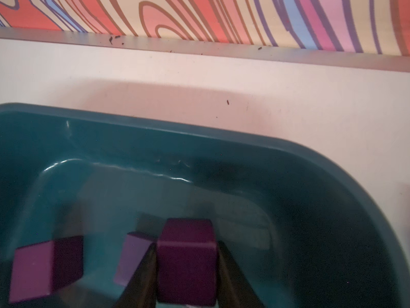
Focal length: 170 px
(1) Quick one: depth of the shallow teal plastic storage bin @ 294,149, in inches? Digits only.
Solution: 3.3
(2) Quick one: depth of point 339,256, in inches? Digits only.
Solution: 3.5
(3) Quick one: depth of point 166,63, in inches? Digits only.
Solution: 7.3
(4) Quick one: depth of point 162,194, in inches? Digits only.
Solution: 5.6
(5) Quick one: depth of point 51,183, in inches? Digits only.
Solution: 5.7
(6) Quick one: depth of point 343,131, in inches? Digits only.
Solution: 6.3
